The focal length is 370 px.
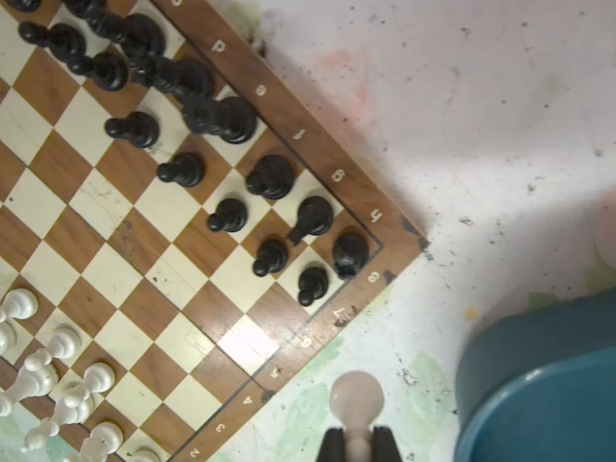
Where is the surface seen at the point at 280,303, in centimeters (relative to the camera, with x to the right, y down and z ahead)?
(-1.3, 3.6, 19.6)

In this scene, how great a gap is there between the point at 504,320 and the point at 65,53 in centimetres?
24.1

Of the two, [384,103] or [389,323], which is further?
[389,323]

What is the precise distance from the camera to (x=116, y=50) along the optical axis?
0.186m

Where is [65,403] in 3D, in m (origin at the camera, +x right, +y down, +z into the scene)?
(-0.133, 0.090, 0.224)

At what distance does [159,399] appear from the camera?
0.740 feet

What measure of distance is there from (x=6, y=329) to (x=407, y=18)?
266 mm

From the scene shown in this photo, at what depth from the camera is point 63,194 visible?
8.20 inches

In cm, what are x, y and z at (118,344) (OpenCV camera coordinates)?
(-10.4, 6.0, 22.2)

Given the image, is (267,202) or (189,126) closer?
(189,126)

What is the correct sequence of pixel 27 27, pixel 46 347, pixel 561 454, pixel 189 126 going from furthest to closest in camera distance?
1. pixel 46 347
2. pixel 561 454
3. pixel 27 27
4. pixel 189 126

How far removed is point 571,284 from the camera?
176 millimetres

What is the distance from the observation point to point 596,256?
17.1cm

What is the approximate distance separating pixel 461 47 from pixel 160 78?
0.134 meters

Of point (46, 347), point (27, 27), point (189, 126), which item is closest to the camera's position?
point (189, 126)

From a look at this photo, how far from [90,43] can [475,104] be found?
183 mm

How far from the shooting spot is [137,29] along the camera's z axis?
17.5 centimetres

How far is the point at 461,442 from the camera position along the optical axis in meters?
0.137

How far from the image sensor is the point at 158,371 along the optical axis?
22.1cm

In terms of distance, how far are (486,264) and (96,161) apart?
0.206m

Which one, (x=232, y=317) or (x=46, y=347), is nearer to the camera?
(x=232, y=317)

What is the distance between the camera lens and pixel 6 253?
0.731 feet

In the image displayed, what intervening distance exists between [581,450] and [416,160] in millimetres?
185
